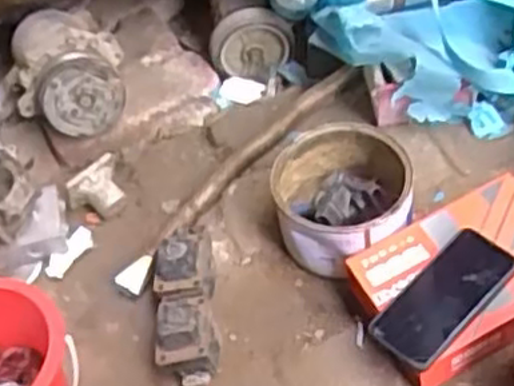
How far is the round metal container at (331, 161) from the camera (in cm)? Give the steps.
Opposite edges: (342, 121), (342, 279)
True size ≈ 17.4 cm
Apparent size = 279 - 121 = 158 px
Focal length ≈ 830 px
Depth = focal length * true size / apparent size = 830 * 17.4 / 158 = 91.4 cm
